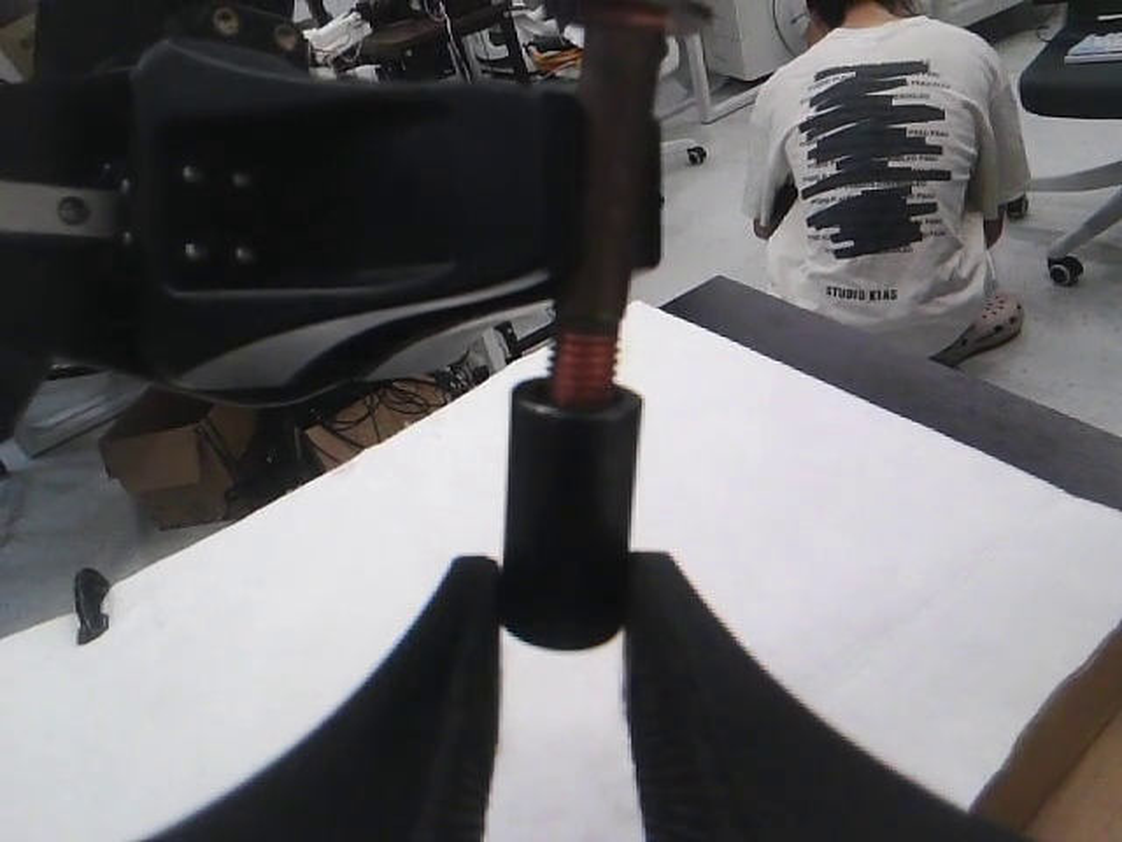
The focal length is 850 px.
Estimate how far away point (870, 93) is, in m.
1.48
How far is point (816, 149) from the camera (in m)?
1.52
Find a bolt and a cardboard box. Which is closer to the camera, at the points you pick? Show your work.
Bolt: at (72, 209), depth ≈ 13.6 cm
Cardboard box: at (172, 448), depth ≈ 191.3 cm
Depths: 13.6 < 191.3
Closer to the camera: bolt
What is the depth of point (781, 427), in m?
0.59
